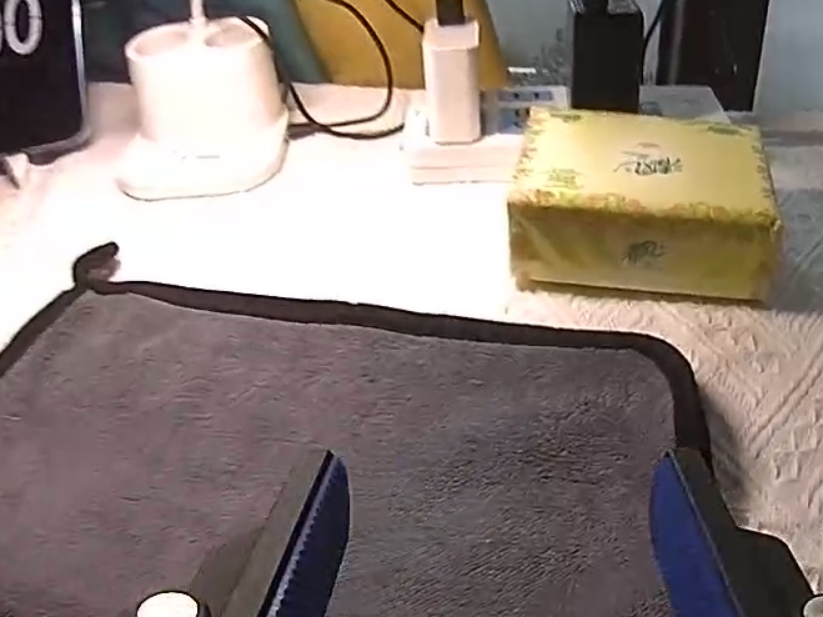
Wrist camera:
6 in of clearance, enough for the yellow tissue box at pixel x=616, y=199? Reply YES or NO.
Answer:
YES
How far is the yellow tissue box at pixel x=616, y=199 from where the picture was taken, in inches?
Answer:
13 in
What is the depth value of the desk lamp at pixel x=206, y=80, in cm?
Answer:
42 cm
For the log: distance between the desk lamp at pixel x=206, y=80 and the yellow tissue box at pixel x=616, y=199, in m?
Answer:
0.26 m
